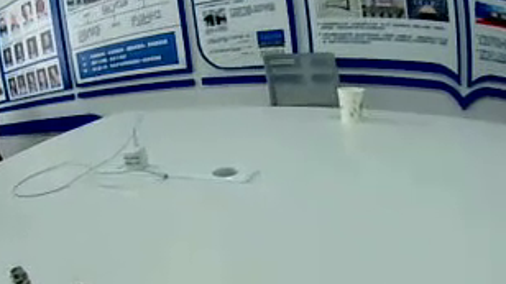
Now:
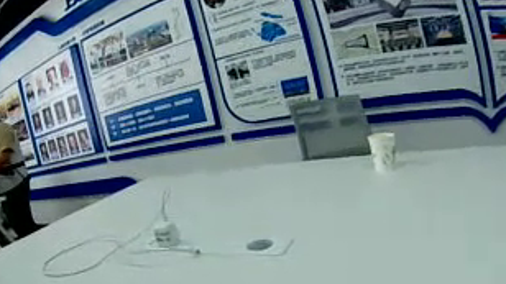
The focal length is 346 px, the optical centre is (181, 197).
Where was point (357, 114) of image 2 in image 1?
[330, 71]
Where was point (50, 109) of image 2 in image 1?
[22, 44]
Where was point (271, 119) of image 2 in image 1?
[243, 67]
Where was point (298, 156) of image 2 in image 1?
[266, 103]
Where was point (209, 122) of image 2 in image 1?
[181, 65]
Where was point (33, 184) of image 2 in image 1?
[1, 119]
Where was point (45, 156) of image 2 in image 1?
[13, 92]
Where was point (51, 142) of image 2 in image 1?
[21, 77]
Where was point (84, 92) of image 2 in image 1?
[58, 29]
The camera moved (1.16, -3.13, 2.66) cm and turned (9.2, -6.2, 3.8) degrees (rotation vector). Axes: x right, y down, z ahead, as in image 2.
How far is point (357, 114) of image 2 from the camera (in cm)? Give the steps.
Same point in image 1: (330, 71)
Lens distortion: too large to triangulate
Estimated depth ≈ 171.0 cm
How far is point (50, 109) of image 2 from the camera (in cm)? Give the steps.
Same point in image 1: (22, 44)
Lens distortion: too large to triangulate
Estimated depth ≈ 339.7 cm
